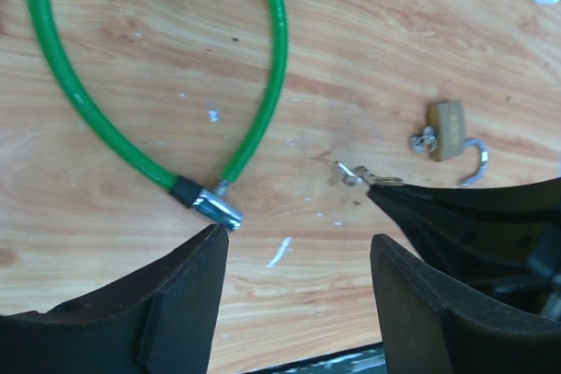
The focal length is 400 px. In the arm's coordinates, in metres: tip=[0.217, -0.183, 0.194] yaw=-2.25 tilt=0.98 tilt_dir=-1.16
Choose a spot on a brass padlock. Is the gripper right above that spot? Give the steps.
Brass padlock: pixel (447, 130)
Where the gripper would land: (160, 202)
Offset right in the picture ≈ 0.316 m
Offset up in the picture ≈ 0.078 m
Picture right, in the arm's axes = (cos(yaw), sin(yaw)) = (cos(-2.25), sin(-2.25)) = (-0.628, -0.778)
Picture up, in the arm's axes = (-sin(yaw), cos(yaw)) = (0.778, -0.628)
Move = offset right × picture right + offset up × picture up = 0.316 × (-0.628, -0.778) + 0.078 × (0.778, -0.628) = (-0.138, -0.295) m
New position = tip + move = (0.217, -0.183) + (-0.138, -0.295) = (0.079, -0.478) m
Length of the move = √((-0.138)² + (-0.295)²) = 0.326 m
Lined up (within 0.02 m)? 0.326 ≥ 0.02, so no
